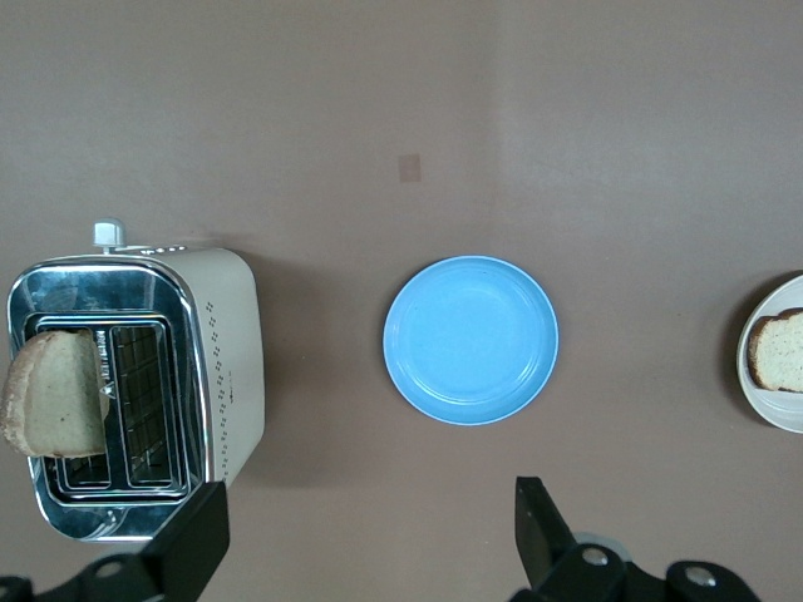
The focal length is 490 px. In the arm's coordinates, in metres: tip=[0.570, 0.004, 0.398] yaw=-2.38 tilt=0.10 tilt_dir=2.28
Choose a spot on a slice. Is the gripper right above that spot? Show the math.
Slice: pixel (54, 406)
Spot straight below the gripper: (398, 297)
Offset right in the picture ≈ -0.261 m
Offset up in the picture ≈ -0.049 m
Picture right, in the arm's axes = (cos(yaw), sin(yaw)) = (cos(-2.38), sin(-2.38)) = (-0.724, -0.690)
Picture up, in the arm's axes = (-sin(yaw), cos(yaw)) = (0.690, -0.724)
Move = offset right × picture right + offset up × picture up = -0.261 × (-0.724, -0.690) + (-0.049) × (0.690, -0.724) = (0.155, 0.216) m
New position = tip + move = (0.570, 0.004) + (0.155, 0.216) = (0.725, 0.220) m
Distance to move = √(0.155² + 0.216²) = 0.266 m
Lined up (within 0.02 m)? 0.266 ≥ 0.02, so no
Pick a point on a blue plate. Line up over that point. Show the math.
Blue plate: pixel (469, 341)
Spot straight below the gripper: (398, 297)
Offset right in the picture ≈ 0.083 m
Offset up in the picture ≈ -0.055 m
Picture right, in the arm's axes = (cos(yaw), sin(yaw)) = (cos(-2.38), sin(-2.38)) = (-0.724, -0.690)
Picture up, in the arm's axes = (-sin(yaw), cos(yaw)) = (0.690, -0.724)
Move = offset right × picture right + offset up × picture up = 0.083 × (-0.724, -0.690) + (-0.055) × (0.690, -0.724) = (-0.098, -0.017) m
New position = tip + move = (0.570, 0.004) + (-0.098, -0.017) = (0.472, -0.013) m
Distance to move = √((-0.098)² + (-0.017)²) = 0.099 m
Lined up already (within 0.02 m)? 0.099 ≥ 0.02, so no
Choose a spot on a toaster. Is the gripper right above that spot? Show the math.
Toaster: pixel (168, 312)
Spot straight below the gripper: (398, 297)
Offset right in the picture ≈ -0.177 m
Offset up in the picture ≈ 0.019 m, after correcting for the viewing angle (in raw pixels, the point is below the landing spot)
Picture right, in the arm's axes = (cos(yaw), sin(yaw)) = (cos(-2.38), sin(-2.38)) = (-0.724, -0.690)
Picture up, in the arm's axes = (-sin(yaw), cos(yaw)) = (0.690, -0.724)
Move = offset right × picture right + offset up × picture up = -0.177 × (-0.724, -0.690) + 0.019 × (0.690, -0.724) = (0.141, 0.108) m
New position = tip + move = (0.570, 0.004) + (0.141, 0.108) = (0.711, 0.112) m
Distance to move = √(0.141² + 0.108²) = 0.178 m
Lined up (within 0.02 m)? 0.178 ≥ 0.02, so no
